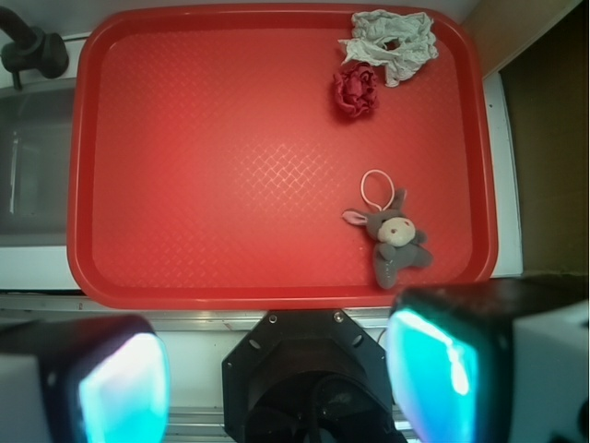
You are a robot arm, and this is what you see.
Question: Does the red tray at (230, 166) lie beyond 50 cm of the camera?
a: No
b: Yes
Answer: a

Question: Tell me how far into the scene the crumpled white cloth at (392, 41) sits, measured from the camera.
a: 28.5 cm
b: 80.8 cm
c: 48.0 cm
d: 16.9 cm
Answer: a

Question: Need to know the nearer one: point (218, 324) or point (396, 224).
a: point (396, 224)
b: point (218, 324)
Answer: a

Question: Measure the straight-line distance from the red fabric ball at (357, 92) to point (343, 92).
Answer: 1.7 cm

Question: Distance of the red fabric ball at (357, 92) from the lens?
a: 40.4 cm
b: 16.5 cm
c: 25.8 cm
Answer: c

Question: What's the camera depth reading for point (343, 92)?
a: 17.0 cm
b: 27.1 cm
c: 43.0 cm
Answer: b

